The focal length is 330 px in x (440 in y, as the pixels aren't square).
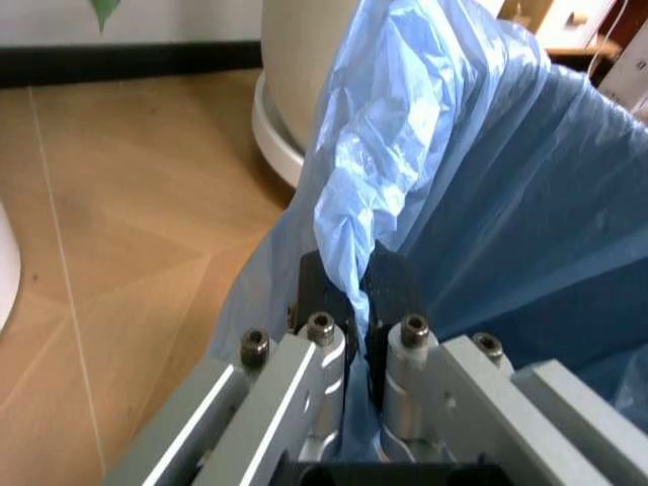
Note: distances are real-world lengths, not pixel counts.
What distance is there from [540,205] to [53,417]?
1.692 ft

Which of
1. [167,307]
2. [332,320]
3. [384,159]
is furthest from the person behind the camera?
[167,307]

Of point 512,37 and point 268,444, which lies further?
point 512,37

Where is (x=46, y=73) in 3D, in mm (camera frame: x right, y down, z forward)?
(-557, -255, 654)

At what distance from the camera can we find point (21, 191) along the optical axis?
1.723 feet

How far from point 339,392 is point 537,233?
17.1cm

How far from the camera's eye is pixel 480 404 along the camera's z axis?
0.065 metres

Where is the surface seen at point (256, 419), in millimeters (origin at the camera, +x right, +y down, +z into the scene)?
(-13, 27, 66)

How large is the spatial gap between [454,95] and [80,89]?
0.816 metres

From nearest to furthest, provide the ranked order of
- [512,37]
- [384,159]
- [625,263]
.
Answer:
[384,159], [512,37], [625,263]

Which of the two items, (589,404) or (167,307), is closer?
(589,404)

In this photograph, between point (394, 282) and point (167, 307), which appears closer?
point (394, 282)

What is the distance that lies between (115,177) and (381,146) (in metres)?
0.626

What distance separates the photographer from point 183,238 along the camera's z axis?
1.861 ft

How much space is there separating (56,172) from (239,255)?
13.19 inches

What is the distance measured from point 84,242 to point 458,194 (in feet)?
1.819

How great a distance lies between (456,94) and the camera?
13.9 centimetres

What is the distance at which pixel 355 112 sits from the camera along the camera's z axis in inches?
4.81

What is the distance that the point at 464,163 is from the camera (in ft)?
0.593

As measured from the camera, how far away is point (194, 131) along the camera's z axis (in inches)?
28.46

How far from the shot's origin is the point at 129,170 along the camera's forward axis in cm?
61.2

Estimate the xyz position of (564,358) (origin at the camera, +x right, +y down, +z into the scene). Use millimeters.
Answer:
(160, 58, 212)

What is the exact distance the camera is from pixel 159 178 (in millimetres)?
622
